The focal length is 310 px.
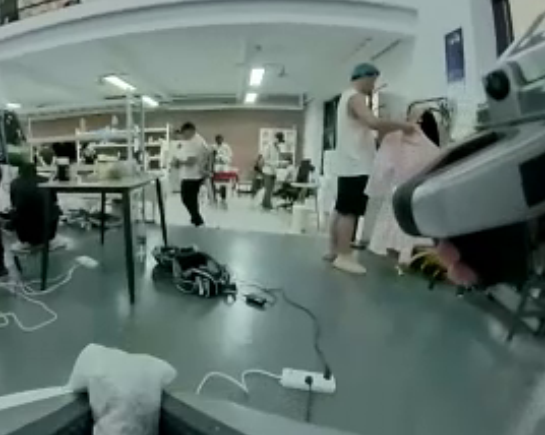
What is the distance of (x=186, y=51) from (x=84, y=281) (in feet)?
14.498

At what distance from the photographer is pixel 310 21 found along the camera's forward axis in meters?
3.957

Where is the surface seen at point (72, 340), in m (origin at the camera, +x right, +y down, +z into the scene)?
(-1.078, 0.721, 1.403)

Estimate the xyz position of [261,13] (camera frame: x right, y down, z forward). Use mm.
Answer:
(54, -2614, 3825)

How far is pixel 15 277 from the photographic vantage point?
194.4 centimetres

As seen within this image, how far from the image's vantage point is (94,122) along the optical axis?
6.190 metres

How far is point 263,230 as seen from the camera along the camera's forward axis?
494.4 centimetres

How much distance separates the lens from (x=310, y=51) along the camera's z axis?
591.5 centimetres

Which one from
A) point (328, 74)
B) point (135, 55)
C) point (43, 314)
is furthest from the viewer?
point (328, 74)

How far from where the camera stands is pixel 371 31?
422.0 centimetres

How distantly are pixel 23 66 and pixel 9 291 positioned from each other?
462.1 cm

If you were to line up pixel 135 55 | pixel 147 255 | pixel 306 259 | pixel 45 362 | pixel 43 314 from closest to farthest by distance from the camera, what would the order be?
pixel 45 362 → pixel 43 314 → pixel 147 255 → pixel 306 259 → pixel 135 55

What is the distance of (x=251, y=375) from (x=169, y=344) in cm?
49.2

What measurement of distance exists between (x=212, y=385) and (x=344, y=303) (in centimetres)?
142.9

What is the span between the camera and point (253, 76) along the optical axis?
6.151m

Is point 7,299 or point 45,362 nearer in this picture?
point 45,362

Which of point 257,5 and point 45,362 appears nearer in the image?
point 45,362

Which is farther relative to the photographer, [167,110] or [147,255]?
[167,110]

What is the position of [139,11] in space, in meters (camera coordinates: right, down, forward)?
(-1.506, -2.862, 3.543)

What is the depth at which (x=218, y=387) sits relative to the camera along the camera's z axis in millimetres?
1360

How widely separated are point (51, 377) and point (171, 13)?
436.5 centimetres

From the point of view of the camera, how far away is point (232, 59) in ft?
18.903

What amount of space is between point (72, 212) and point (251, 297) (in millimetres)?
3206
